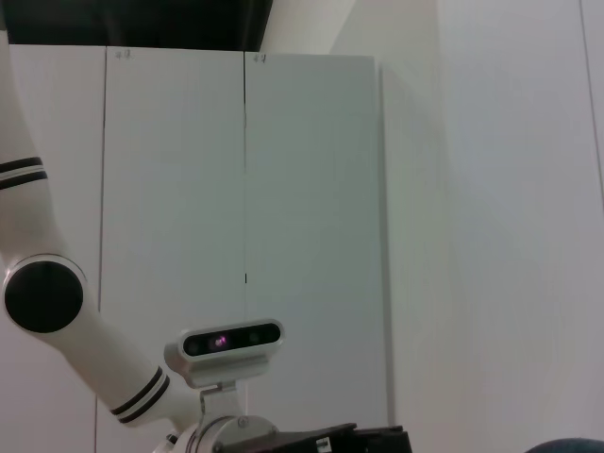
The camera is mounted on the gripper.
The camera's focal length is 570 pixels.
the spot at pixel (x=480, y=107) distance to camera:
96.0 centimeters.
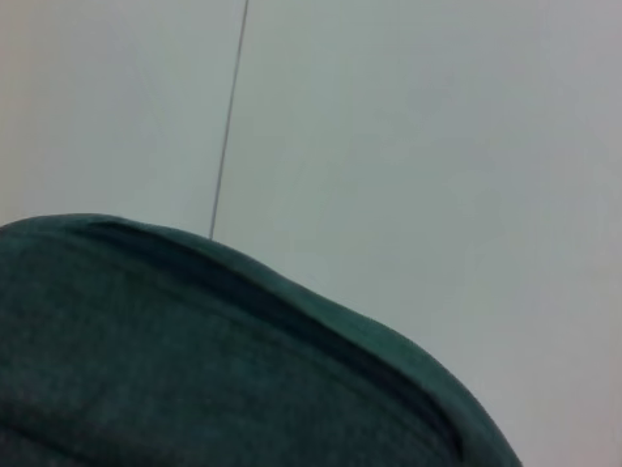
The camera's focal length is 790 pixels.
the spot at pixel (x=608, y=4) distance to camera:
43.4 centimeters.
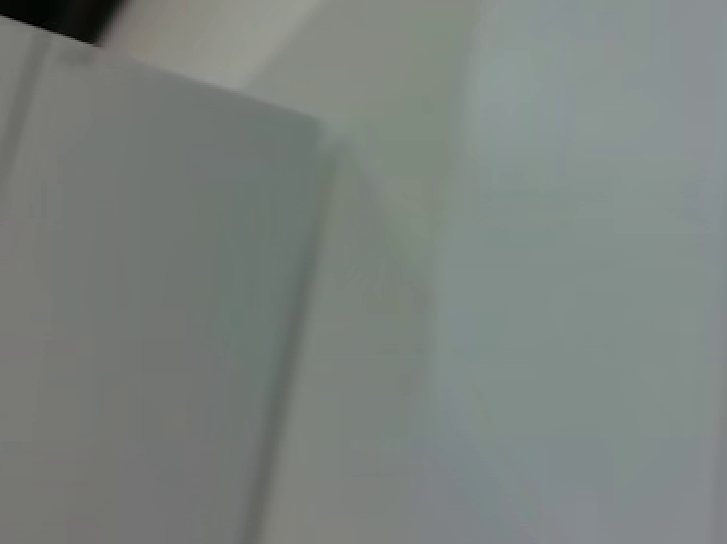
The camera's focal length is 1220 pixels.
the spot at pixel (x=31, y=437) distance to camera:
129.1 centimeters.
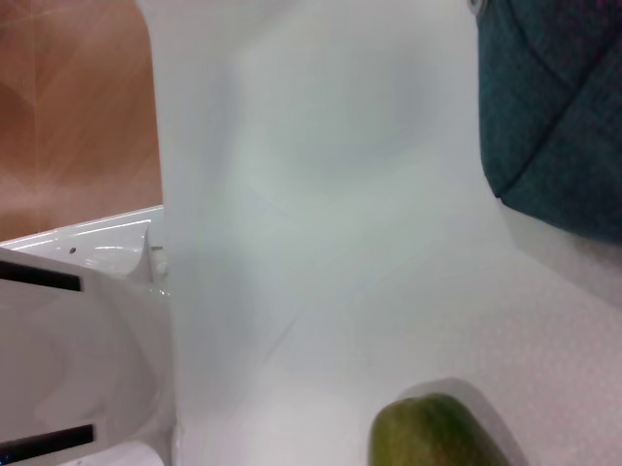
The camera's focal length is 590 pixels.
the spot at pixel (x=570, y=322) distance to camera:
19.2 centimeters.
